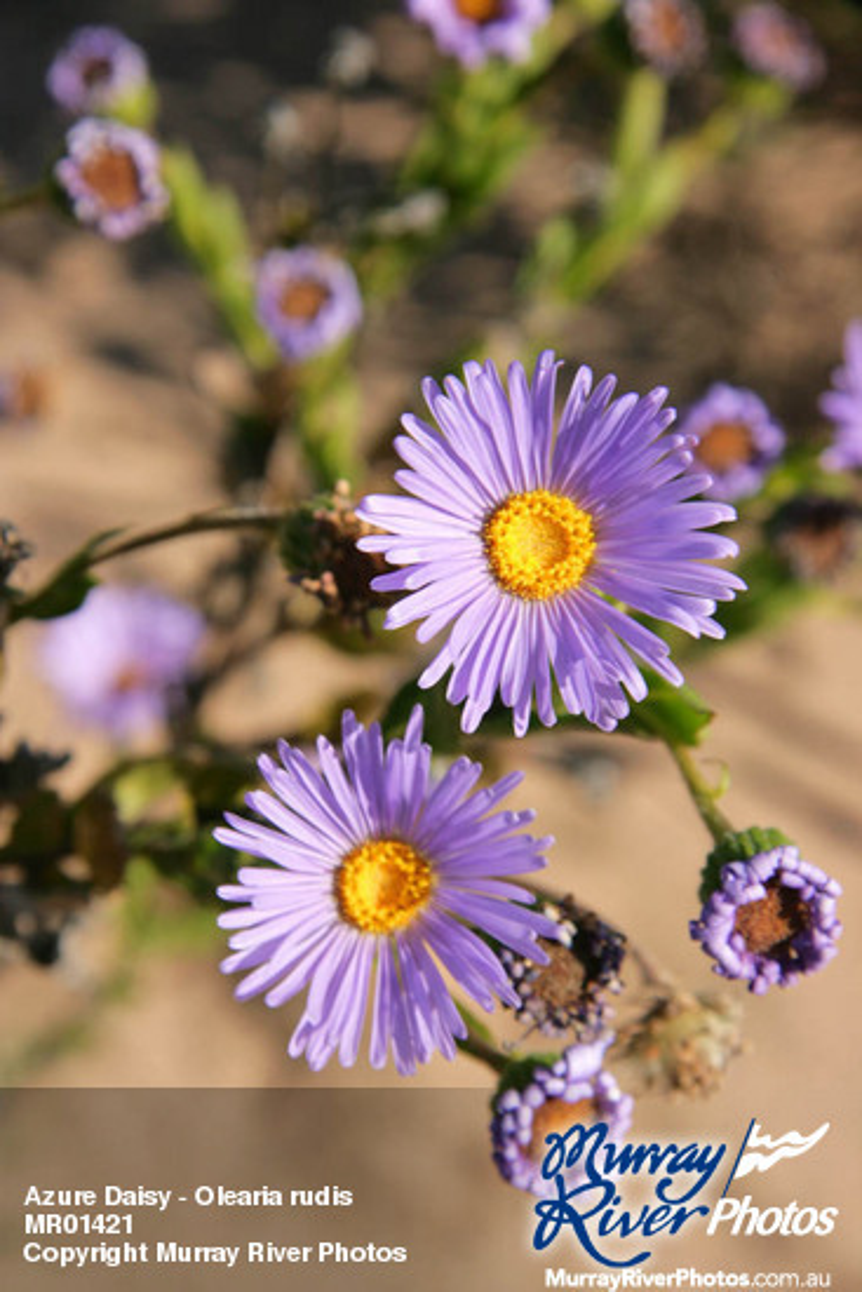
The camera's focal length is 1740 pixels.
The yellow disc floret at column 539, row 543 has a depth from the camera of 187 mm.
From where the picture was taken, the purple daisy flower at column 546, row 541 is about 187 mm away.
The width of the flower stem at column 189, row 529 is 2 mm.
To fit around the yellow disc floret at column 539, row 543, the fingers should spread 12 mm.
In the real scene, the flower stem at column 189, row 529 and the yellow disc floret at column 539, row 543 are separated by 37 mm, point to point.
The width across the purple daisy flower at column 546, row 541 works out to 38 mm.
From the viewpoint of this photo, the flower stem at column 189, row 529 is 183 mm away.
